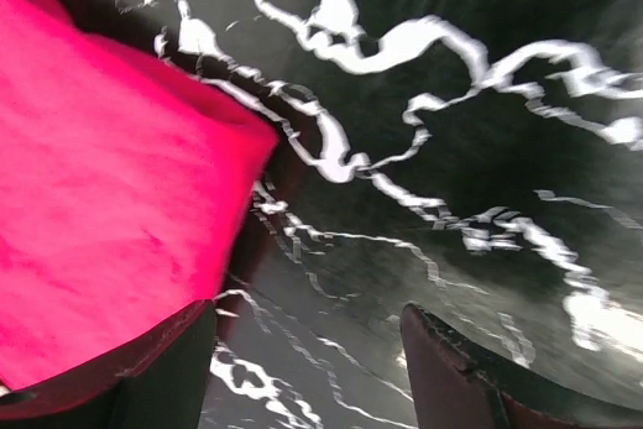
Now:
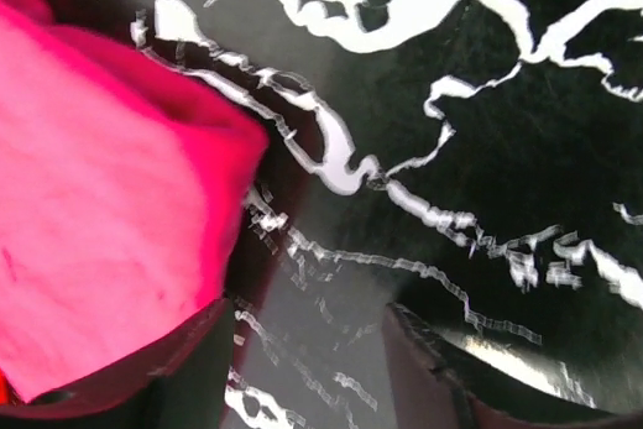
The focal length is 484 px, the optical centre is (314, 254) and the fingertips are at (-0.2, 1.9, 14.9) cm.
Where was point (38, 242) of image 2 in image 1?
[40, 228]
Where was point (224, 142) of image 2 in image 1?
[244, 137]
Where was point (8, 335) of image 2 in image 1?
out of view
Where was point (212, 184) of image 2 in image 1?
[230, 172]
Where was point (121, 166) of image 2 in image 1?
[149, 154]
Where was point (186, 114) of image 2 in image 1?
[211, 112]
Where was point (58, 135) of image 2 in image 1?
[85, 127]
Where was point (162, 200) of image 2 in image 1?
[188, 183]
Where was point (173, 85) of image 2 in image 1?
[195, 90]
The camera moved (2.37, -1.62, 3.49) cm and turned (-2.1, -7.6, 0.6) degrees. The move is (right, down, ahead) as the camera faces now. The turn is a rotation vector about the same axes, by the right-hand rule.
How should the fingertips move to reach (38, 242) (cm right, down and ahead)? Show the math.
Match in image 1: (40, 228)
Lens distortion: small
Corrected for the turn = (40, 228) rotated by (2.1, 7.6, -0.6) degrees = (118, 215)
Disparity in x = 118 - 38 = 80 px
Pixels from centre = 118 - 314 = -196 px
Depth = (focal length * move right - pixels from centre * move ahead) / disparity = (484 * 2.37 - (-196) * 3.49) / 80 = (1147.08 - (-684.04)) / 80 = 1831.12 / 80 = 22.9 cm
Right of the camera: about -13.2 cm
Down from the camera: about -0.5 cm
Offset = (right, down, depth) - fingertips = (-13.2, -0.5, 22.9) - (-0.2, 1.9, 14.9) = (-13.0, -2.4, 8.0) cm
If I closed now, would that point be between the fingertips? no
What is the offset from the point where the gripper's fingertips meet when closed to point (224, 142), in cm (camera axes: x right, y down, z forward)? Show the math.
Match in image 1: (244, 137)
Lens distortion: small
Corrected for the turn = (244, 137) rotated by (2.1, 7.6, -0.6) degrees = (307, 120)
Disparity in x = 307 - 224 = 83 px
Pixels from centre = 307 - 314 = -7 px
Depth = (focal length * move right - pixels from centre * move ahead) / disparity = (484 * 2.37 - (-7) * 3.49) / 83 = (1147.08 - (-24.43)) / 83 = 1171.51 / 83 = 14.1 cm
Right of the camera = (x - centre x) * depth / focal length = (224 - 314) * 14.1 / 484 = -2.6 cm
Down from the camera = (y - centre y) * depth / focal length = (142 - 254) * 14.1 / 484 = -3.3 cm
Offset = (right, down, depth) - fingertips = (-2.6, -3.3, 14.1) - (-0.2, 1.9, 14.9) = (-2.4, -5.2, -0.8) cm
If I closed now, would that point be between the fingertips? no
